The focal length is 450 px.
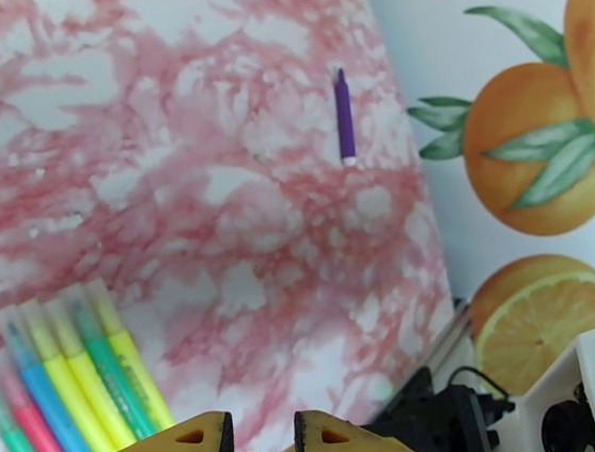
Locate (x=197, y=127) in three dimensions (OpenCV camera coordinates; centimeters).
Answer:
(-7.8, -7.7, 34.6)

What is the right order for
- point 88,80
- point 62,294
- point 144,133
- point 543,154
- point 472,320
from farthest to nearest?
1. point 472,320
2. point 543,154
3. point 144,133
4. point 88,80
5. point 62,294

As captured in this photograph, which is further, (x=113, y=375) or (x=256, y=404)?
(x=256, y=404)

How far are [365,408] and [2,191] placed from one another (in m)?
0.412

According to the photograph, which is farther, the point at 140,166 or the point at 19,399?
the point at 140,166

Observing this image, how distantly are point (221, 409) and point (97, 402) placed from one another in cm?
11.1

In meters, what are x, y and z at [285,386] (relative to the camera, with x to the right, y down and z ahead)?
(-0.009, 0.139, 0.379)

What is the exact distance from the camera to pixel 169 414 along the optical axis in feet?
0.904

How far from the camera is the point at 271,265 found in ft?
1.272

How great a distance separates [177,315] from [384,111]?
1.383ft

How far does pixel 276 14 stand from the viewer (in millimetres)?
452

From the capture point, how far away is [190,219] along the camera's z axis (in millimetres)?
329

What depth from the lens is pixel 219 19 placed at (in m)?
0.384

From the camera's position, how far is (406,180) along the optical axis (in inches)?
24.38

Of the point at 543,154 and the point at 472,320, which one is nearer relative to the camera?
the point at 543,154

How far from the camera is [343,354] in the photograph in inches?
17.64

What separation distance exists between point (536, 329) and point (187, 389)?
2.023ft

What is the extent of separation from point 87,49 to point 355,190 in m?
0.327

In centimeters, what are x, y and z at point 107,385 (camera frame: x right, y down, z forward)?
(-11.4, 9.8, 24.6)

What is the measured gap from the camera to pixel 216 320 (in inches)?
13.12

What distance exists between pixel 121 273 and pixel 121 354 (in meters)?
0.054

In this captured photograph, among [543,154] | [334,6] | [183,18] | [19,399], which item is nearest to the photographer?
[19,399]

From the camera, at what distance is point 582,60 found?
1.730ft
